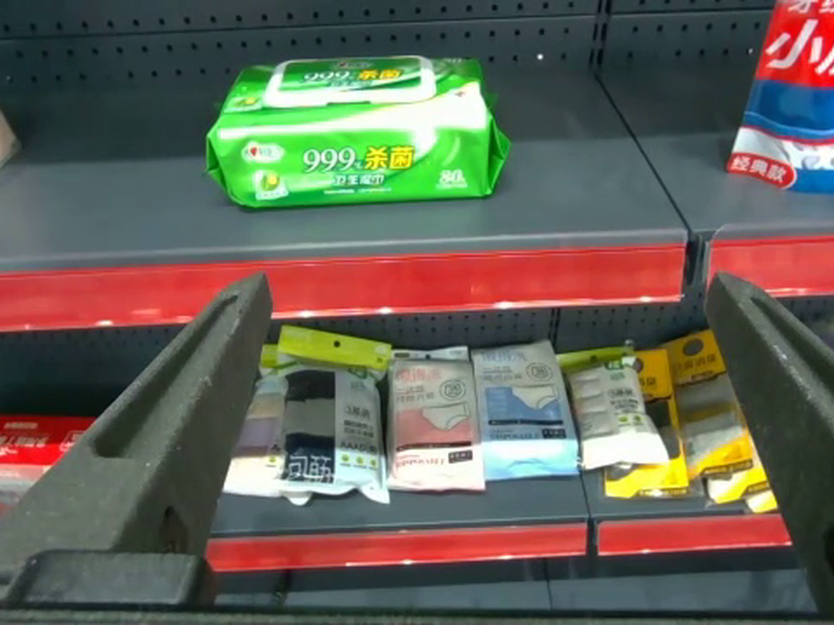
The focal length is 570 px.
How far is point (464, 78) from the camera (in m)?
0.406
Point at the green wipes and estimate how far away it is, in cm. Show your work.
Position in the image: (351, 134)
Edges: (205, 137), (496, 125)
Size in pixels = √((496 - 205)² + (137 - 125)²) = 291 px
Actual size ≈ 18.9 cm
Distance = focal length × actual size / size in pixels = 570 × 18.9 / 291 = 37.0 cm
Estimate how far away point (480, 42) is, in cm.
57.9
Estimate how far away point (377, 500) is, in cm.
70.2
